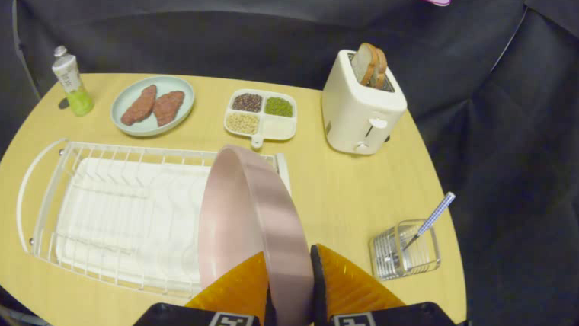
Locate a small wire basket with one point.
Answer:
(404, 250)

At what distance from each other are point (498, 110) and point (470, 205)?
0.442m

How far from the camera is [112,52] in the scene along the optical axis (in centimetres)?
53.8

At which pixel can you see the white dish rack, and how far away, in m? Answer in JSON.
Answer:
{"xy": [107, 223], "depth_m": 0.324}

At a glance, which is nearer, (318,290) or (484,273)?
(318,290)

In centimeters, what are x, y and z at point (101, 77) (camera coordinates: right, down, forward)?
(-63.4, -31.7, 58.6)

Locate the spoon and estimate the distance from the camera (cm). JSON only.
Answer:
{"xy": [431, 219], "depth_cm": 31.5}

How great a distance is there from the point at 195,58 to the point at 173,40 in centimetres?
9.8

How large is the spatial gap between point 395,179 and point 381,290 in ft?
1.540

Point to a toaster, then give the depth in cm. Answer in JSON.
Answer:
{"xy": [361, 108], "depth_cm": 42.8}

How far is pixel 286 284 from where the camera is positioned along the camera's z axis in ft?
0.313

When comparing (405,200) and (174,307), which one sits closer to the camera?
(174,307)

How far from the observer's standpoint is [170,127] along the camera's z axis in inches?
19.06

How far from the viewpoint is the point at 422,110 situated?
853 millimetres

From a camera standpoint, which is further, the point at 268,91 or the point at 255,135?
the point at 268,91

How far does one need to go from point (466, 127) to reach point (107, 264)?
1206 millimetres

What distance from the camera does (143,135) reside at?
45.8 centimetres

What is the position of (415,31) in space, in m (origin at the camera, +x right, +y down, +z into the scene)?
(0.384, -0.458, 0.571)

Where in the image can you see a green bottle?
(71, 80)

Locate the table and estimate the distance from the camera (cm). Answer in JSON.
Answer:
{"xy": [351, 193], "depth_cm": 48.1}

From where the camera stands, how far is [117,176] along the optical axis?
1.258 feet

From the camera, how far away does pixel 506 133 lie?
61.2cm

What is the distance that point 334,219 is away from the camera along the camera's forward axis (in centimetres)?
43.9
